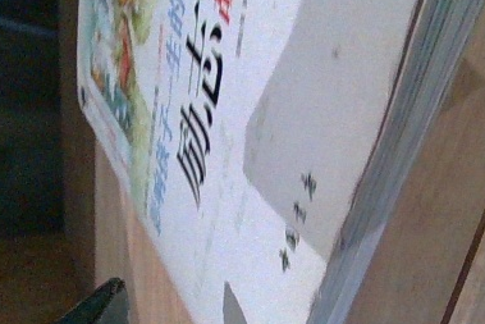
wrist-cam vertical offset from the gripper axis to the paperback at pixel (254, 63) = Up 1.4 inches.
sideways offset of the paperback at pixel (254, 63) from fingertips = Left 0.6 inches.
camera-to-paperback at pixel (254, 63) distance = 4.4 inches.
